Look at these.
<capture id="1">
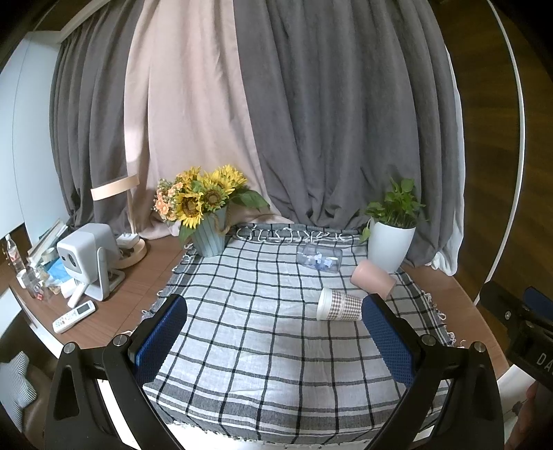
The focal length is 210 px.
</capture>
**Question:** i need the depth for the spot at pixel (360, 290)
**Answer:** 502 mm

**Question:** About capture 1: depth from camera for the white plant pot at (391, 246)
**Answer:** 514 mm

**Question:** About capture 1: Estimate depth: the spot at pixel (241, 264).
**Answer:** 618 mm

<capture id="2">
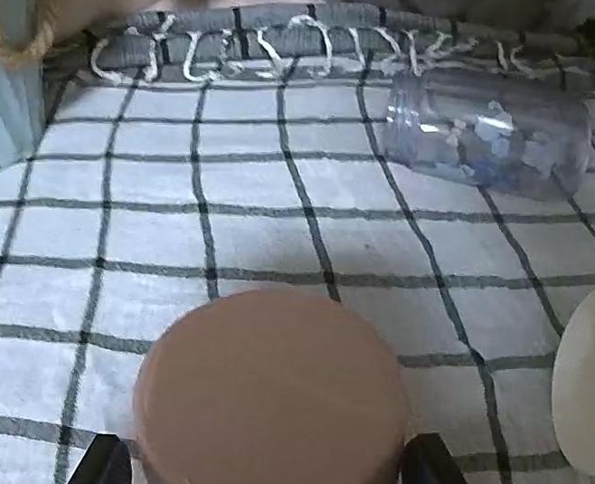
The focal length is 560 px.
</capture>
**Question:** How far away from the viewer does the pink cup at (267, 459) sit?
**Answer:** 90 mm

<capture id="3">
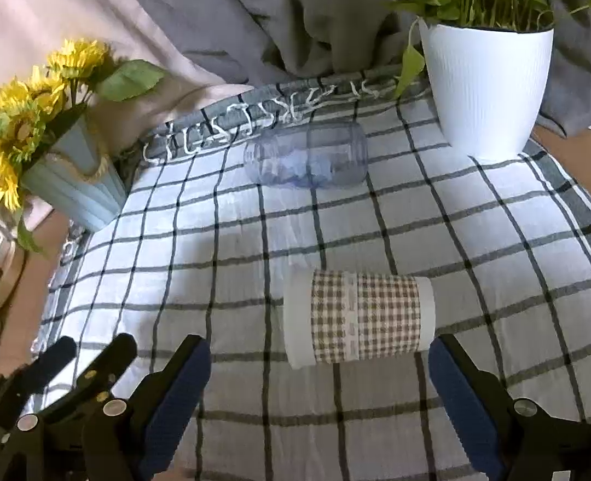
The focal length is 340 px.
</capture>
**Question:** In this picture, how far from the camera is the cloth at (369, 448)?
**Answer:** 190 mm

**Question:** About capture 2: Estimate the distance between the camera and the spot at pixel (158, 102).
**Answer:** 415 mm

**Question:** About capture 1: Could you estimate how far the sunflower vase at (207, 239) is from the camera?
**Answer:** 621 mm

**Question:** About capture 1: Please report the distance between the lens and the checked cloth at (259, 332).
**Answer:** 397 mm

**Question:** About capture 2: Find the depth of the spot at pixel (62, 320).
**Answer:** 249 mm

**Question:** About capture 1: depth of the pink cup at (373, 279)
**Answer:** 462 mm

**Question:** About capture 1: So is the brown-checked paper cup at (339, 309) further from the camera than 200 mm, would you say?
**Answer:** yes

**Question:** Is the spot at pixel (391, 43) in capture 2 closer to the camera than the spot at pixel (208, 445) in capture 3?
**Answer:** no

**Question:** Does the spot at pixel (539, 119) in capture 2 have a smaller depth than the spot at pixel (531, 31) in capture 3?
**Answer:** no

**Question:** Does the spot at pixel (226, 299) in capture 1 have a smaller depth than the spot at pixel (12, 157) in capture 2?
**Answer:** no

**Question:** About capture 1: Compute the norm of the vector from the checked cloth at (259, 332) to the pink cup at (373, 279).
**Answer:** 291 mm

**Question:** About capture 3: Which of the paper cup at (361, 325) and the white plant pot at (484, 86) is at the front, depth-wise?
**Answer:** the paper cup

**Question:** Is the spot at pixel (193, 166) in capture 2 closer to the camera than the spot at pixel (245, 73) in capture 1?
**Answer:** yes

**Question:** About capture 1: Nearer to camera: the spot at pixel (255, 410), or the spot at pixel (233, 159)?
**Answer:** the spot at pixel (255, 410)

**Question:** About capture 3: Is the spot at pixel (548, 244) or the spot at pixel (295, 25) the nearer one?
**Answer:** the spot at pixel (548, 244)

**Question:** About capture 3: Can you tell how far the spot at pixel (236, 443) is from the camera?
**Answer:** 217 mm

